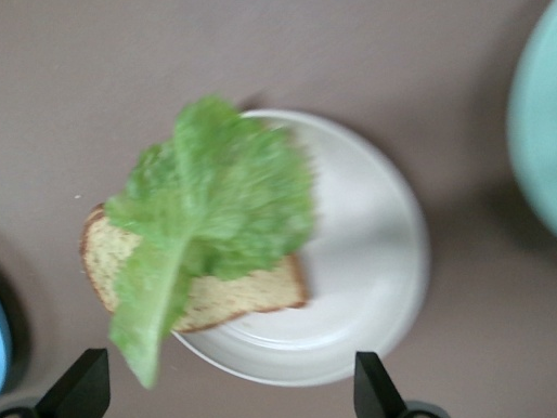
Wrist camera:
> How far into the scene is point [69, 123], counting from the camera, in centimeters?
31.4 cm
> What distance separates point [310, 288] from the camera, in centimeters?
30.3 cm
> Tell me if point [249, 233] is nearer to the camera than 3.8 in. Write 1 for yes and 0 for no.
0
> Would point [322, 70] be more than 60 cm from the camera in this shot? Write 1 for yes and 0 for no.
0
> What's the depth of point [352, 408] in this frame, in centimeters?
33.2 cm
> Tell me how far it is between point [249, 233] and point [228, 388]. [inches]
8.1 in
